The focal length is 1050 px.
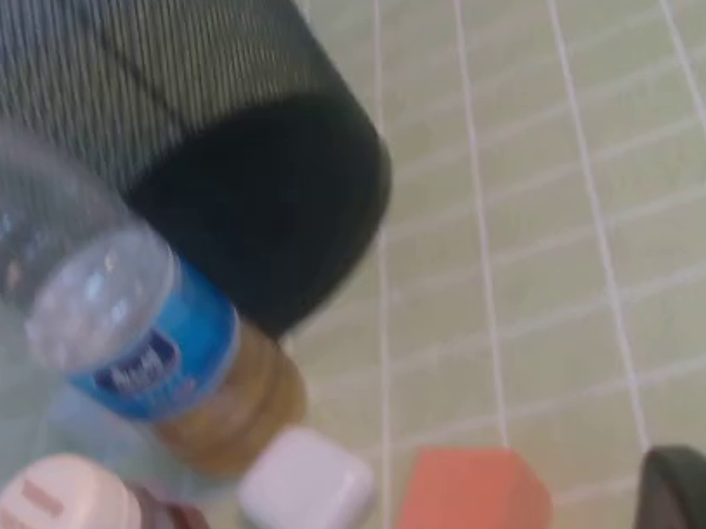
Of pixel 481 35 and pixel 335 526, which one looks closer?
pixel 335 526

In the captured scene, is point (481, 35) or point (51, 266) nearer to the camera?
point (51, 266)

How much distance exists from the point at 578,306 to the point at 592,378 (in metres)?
0.03

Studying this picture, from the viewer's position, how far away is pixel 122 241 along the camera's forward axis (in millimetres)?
380

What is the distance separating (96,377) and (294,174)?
0.14 meters

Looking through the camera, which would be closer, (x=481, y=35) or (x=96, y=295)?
(x=96, y=295)

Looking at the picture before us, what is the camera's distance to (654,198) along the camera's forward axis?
0.43 meters

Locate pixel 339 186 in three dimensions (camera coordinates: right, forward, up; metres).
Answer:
(-0.006, 0.490, 0.036)

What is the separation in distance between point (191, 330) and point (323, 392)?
0.07 meters

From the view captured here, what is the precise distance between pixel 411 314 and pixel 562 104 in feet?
0.40

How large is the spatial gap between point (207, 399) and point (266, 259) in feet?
0.29

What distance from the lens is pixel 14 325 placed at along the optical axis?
1.219ft

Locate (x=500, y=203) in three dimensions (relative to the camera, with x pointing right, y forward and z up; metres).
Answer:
(0.065, 0.467, 0.026)

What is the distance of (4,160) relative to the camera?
0.36 metres

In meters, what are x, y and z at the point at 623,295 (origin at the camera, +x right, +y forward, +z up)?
(0.105, 0.412, -0.012)

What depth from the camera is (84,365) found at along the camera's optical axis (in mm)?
383

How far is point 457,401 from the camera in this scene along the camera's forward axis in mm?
415

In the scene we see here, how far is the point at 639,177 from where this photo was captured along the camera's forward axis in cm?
44.3

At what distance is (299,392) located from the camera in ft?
1.46

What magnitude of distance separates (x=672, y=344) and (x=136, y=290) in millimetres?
198

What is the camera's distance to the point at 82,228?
0.37 metres
